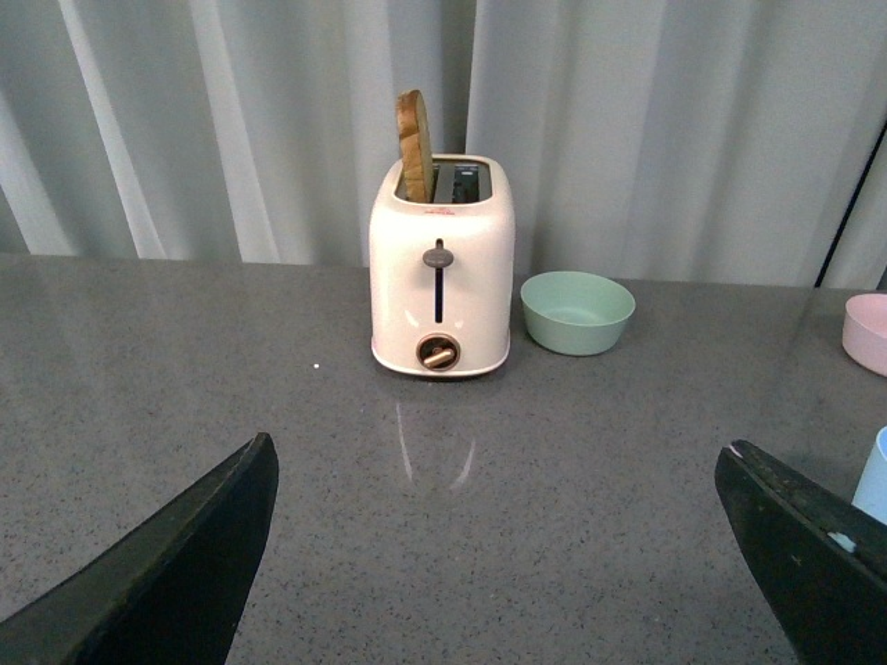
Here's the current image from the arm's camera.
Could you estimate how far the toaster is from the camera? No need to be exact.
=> ~44 cm.
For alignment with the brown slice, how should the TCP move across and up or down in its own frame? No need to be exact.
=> Left by 4 cm, up by 0 cm.
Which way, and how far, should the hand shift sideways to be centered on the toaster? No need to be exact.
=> Left by 1 cm.
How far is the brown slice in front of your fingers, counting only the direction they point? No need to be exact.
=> ~45 cm.
